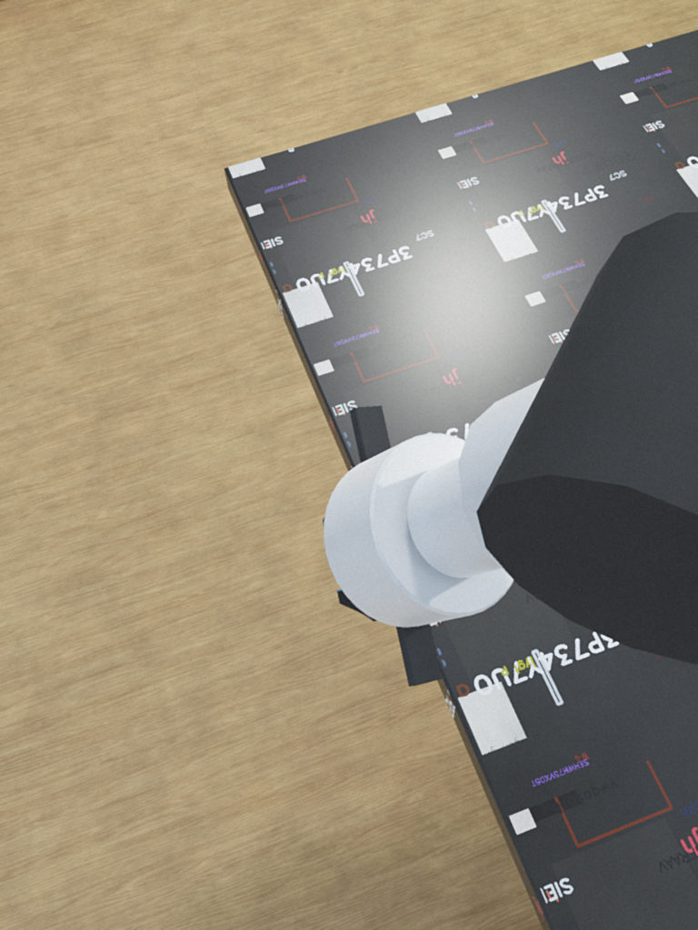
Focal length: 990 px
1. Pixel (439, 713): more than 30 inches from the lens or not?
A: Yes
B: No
A
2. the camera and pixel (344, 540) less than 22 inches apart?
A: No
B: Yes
B
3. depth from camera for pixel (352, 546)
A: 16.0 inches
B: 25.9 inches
A
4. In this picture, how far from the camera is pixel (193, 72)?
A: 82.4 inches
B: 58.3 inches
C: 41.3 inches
A
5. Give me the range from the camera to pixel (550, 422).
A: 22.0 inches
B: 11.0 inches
B
